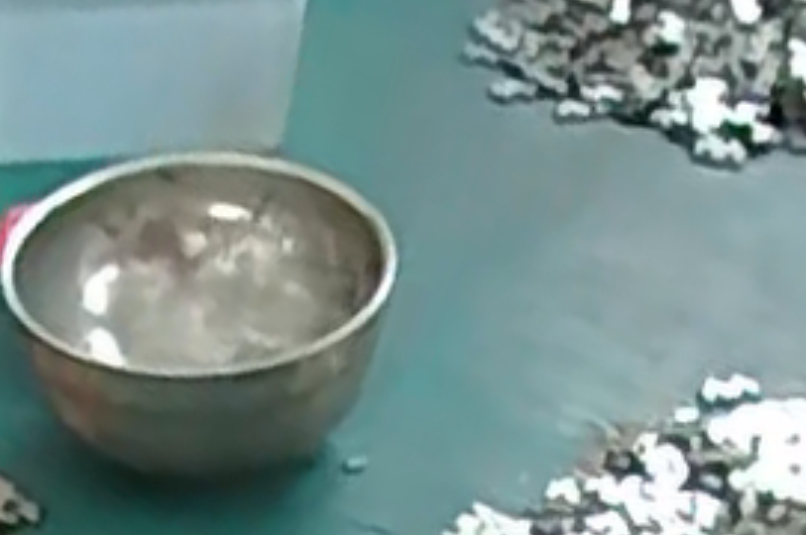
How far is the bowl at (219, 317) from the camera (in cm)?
57.1
